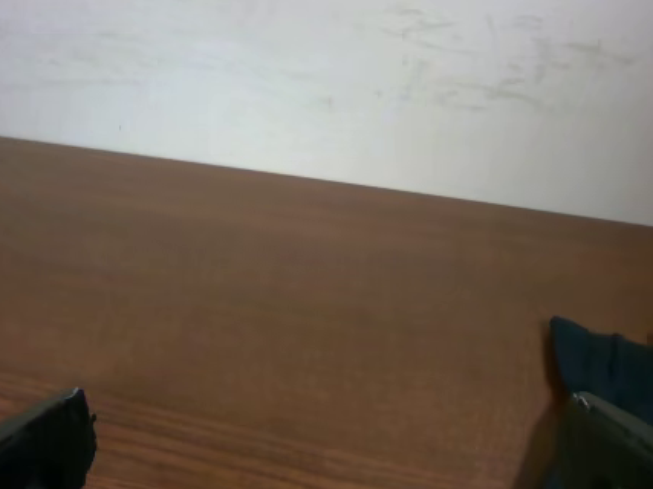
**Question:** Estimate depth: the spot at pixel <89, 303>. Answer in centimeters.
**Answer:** About 39.8 centimeters

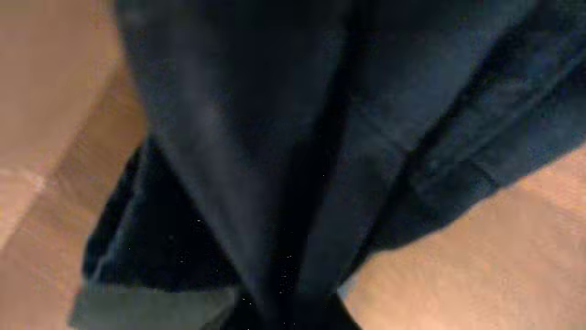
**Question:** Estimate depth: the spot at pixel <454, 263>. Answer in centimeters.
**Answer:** About 33.0 centimeters

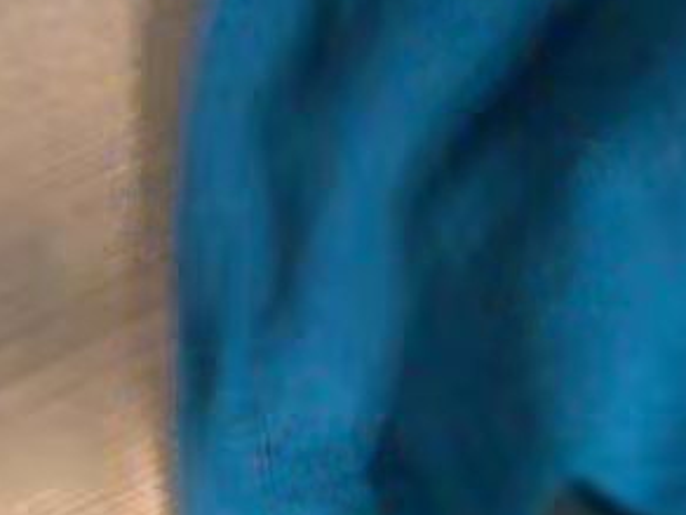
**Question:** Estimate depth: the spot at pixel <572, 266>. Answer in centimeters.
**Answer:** About 17.8 centimeters

